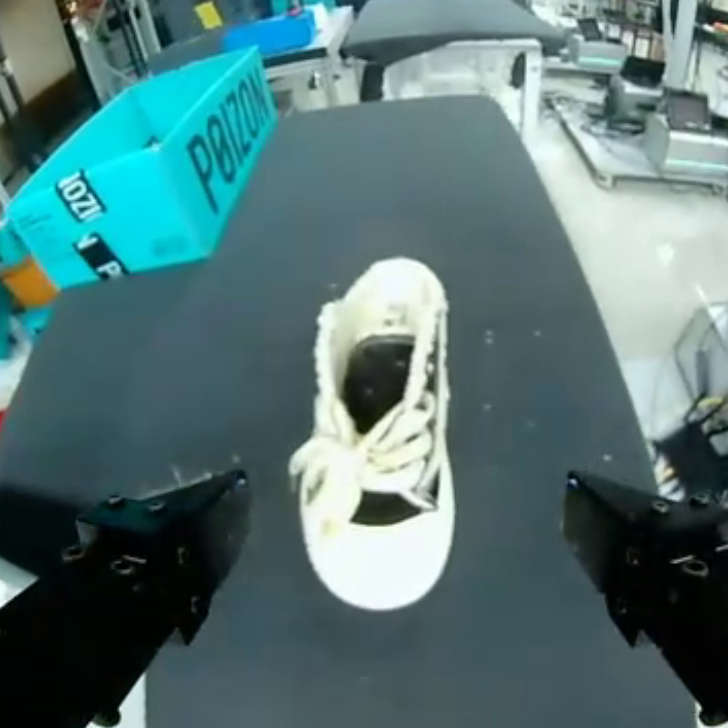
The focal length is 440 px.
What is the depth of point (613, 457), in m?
0.29
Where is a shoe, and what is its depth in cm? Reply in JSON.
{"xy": [373, 471], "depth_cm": 22.6}
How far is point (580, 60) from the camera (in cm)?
253.7
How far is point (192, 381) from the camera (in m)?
0.36
